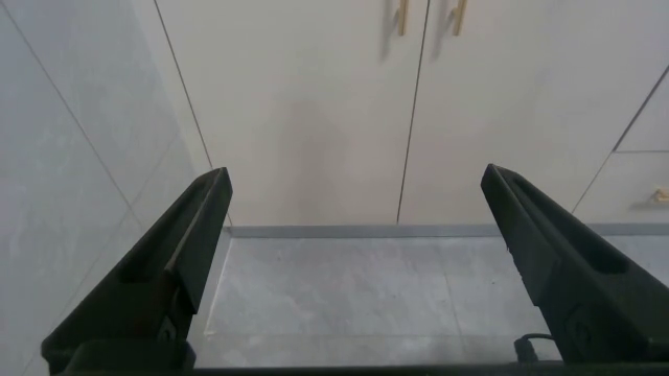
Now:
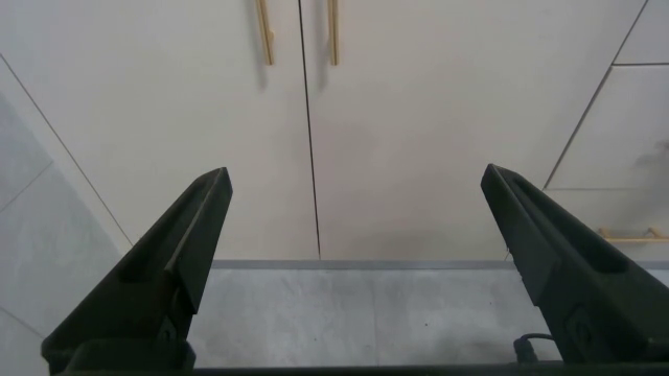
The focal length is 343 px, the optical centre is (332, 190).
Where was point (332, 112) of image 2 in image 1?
[439, 78]
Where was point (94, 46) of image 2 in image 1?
[249, 19]
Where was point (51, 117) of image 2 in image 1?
[191, 85]
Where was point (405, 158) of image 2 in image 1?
[491, 121]
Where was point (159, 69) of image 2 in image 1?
[299, 40]
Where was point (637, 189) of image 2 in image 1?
out of view
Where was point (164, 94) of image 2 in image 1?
[298, 63]
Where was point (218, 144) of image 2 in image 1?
[333, 109]
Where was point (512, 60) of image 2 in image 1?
[598, 30]
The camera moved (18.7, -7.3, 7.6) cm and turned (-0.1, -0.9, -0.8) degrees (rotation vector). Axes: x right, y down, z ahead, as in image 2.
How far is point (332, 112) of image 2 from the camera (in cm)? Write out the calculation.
Match in image 1: (439, 78)
Lens distortion: small
Corrected for the turn = (439, 78) rotated by (0.1, 0.9, 0.8) degrees = (447, 78)
Shift in x = 447 - 332 = 115 px
Pixels from centre = 447 - 332 = 115 px
Depth = (focal length · move right - pixels from centre · move ahead) / shift = (343 · 18.7 - 115 · 7.6) / 115 = (6414.1 - 874) / 115 = 5540.1 / 115 = 48.2 cm
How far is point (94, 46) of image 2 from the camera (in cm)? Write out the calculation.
Match in image 1: (249, 19)
Lens distortion: small
Corrected for the turn = (249, 19) rotated by (0.1, 0.9, 0.8) degrees = (257, 18)
Shift in x = 257 - 94 = 163 px
Pixels from centre = 257 - 332 = -75 px
Depth = (focal length · move right - pixels from centre · move ahead) / shift = (343 · 18.7 - (-75) · 7.6) / 163 = (6414.1 - (-570)) / 163 = 6984.1 / 163 = 42.8 cm
